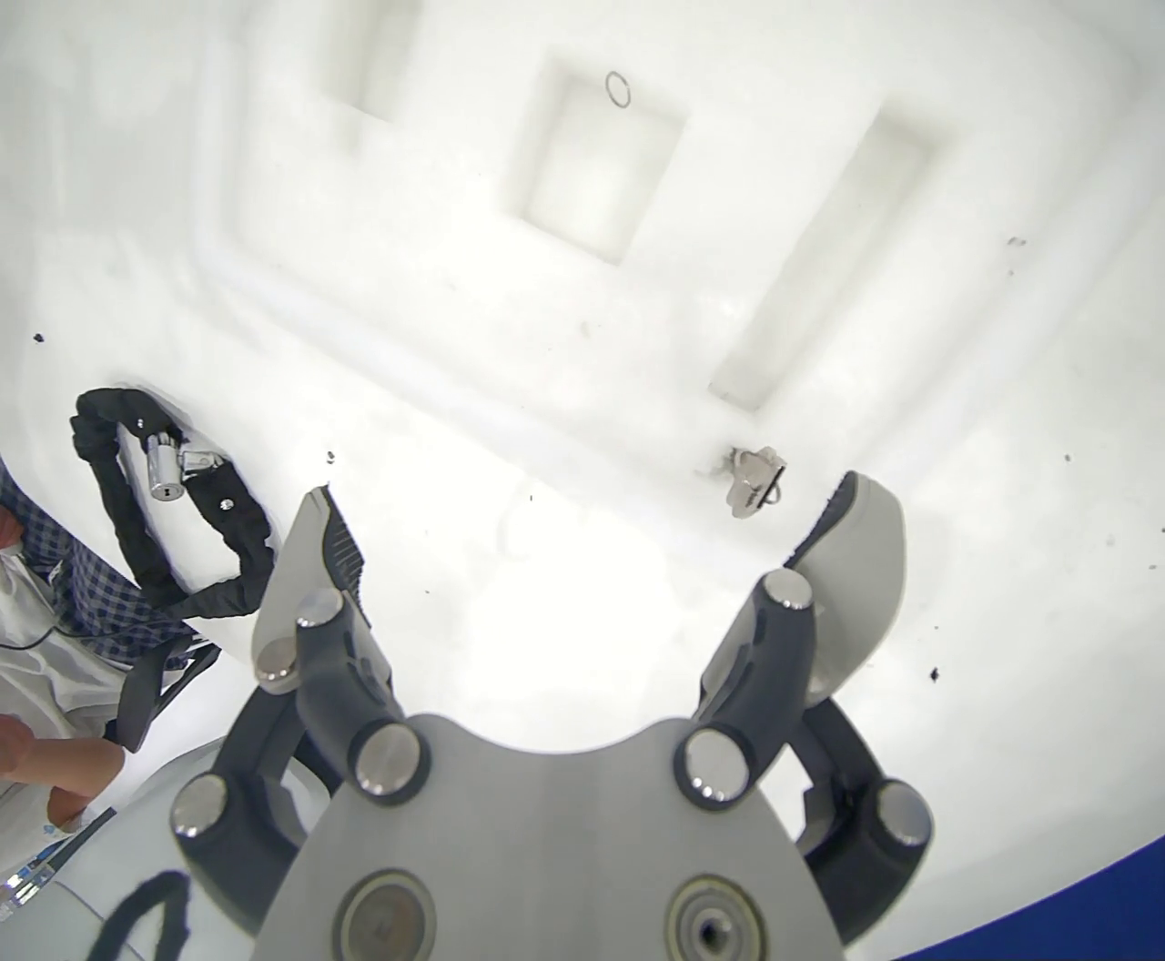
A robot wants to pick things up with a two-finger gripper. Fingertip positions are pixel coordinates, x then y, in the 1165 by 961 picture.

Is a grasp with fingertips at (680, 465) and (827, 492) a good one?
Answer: Yes

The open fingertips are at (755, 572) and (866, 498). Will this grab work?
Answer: No

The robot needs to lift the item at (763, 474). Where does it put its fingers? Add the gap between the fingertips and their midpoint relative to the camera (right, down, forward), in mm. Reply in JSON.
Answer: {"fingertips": [[733, 525], [773, 427]], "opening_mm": 40, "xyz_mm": [67, 5, 153]}

